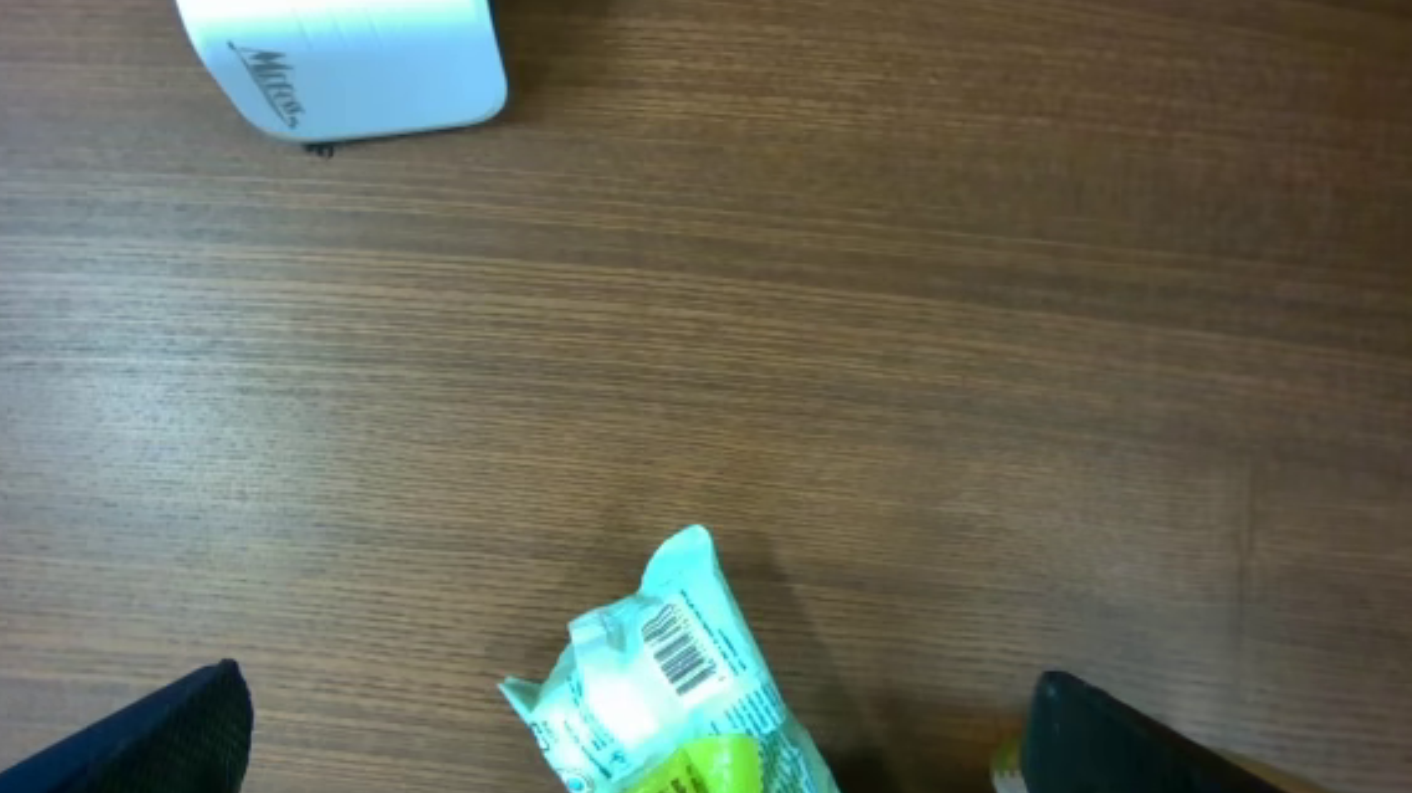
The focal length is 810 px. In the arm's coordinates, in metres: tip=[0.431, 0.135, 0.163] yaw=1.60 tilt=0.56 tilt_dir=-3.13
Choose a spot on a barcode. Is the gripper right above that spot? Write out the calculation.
Barcode: at (674, 647)
Spot straight below the gripper: (634, 595)
Offset right in the image ≈ 0.012 m
Offset up in the image ≈ -0.012 m
Image right, in the arm's axes = (cos(yaw), sin(yaw)) = (cos(1.60), sin(1.60)) = (-0.029, 1.000)
Image up, in the arm's axes = (-sin(yaw), cos(yaw)) = (-1.000, -0.029)
Move = offset right * image right + offset up * image up = 0.012 * (-0.029, 1.000) + (-0.012) * (-1.000, -0.029) = (0.012, 0.012) m
New position = tip + move = (0.431, 0.135) + (0.012, 0.012) = (0.443, 0.147) m
Length of the move = sqrt(0.012^2 + 0.012^2) = 0.017 m
Lined up (within 0.02 m)? 0.017 < 0.02, so yes
